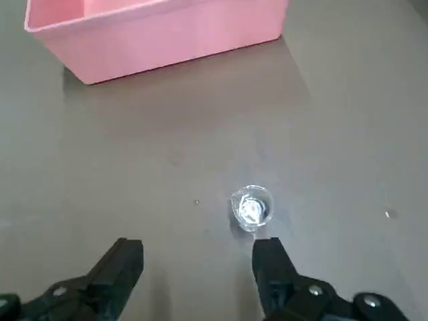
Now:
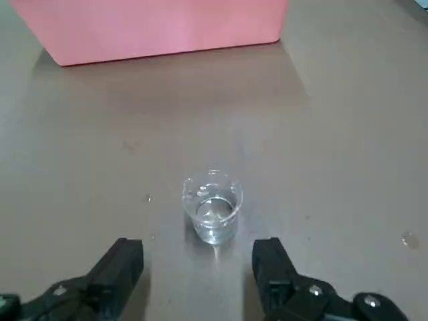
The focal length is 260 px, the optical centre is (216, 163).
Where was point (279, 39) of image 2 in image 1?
[281, 36]
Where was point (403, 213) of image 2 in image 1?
[387, 193]
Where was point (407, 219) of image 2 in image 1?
[390, 197]
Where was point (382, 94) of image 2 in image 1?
[373, 87]
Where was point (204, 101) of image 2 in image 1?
[224, 109]
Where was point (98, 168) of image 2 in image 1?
[152, 181]
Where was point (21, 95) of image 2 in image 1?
[63, 118]
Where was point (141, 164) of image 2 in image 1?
[185, 174]
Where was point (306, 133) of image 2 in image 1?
[312, 132]
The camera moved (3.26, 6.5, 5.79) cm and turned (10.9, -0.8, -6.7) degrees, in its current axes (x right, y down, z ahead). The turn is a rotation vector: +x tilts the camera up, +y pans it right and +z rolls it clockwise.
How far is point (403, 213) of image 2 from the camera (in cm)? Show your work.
Match in image 1: (387, 193)
Lens distortion: small
Corrected for the turn = (387, 193) rotated by (-10.9, 0.8, 6.7) degrees = (393, 267)
Parallax in y = 267 - 213 = 54 px
Pixels from centre = 267 - 163 = 104 px
Depth = (focal length · move down - pixels from centre · move ahead) / parallax = (260 · 6.5 - 104 · 5.79) / 54 = (1690 - 602.16) / 54 = 1087.84 / 54 = 20.1 cm
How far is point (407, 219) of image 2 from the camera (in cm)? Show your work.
Match in image 1: (390, 197)
Lens distortion: small
Corrected for the turn = (390, 197) rotated by (-10.9, 0.8, 6.7) degrees = (396, 272)
Parallax in y = 272 - 219 = 53 px
Pixels from centre = 272 - 163 = 109 px
Depth = (focal length · move down - pixels from centre · move ahead) / parallax = (260 · 6.5 - 109 · 5.79) / 53 = (1690 - 631.11) / 53 = 1058.89 / 53 = 20.0 cm
